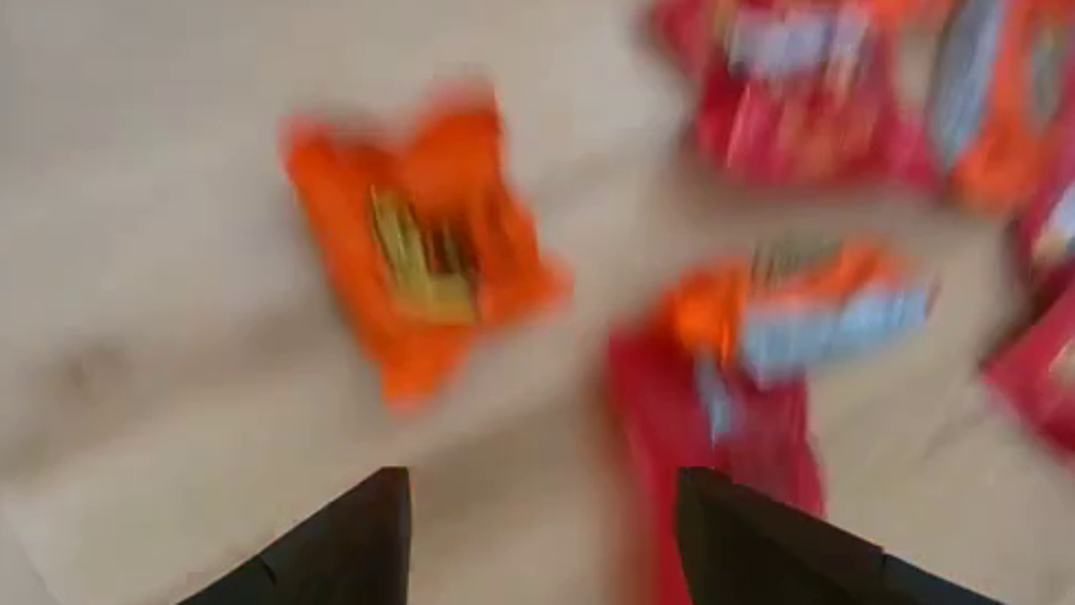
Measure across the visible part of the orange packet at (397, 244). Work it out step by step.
True span ≈ 4.4 cm
Edge pixels: (329, 272), (516, 196)
Span in the image = √((516 − 329)² + (272 − 196)²) = 202 px
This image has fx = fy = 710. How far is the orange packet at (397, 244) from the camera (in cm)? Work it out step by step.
Distance from the camera = focal length × true span ÷ span in the image = 710 × 4.4 ÷ 202 = 15.5 cm
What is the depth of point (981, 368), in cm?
21.5
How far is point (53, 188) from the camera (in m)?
0.154
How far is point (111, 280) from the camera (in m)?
0.157
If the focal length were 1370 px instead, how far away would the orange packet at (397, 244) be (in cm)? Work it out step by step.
Distance from the camera = focal length × true span ÷ span in the image = 1370 × 4.4 ÷ 202 = 29.8 cm
